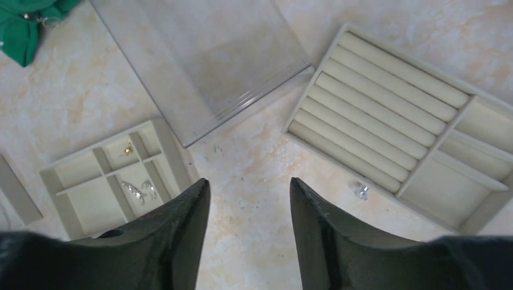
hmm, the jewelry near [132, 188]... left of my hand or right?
left
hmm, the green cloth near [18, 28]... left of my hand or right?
left
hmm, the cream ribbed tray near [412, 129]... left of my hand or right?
right
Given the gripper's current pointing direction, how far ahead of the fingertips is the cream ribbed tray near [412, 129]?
10.7 cm
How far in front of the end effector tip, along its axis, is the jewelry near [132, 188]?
12.3 cm
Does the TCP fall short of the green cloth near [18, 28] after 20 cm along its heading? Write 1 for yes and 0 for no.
1
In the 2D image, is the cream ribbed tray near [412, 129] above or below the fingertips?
above
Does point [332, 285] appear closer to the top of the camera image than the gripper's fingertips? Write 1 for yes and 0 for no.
0
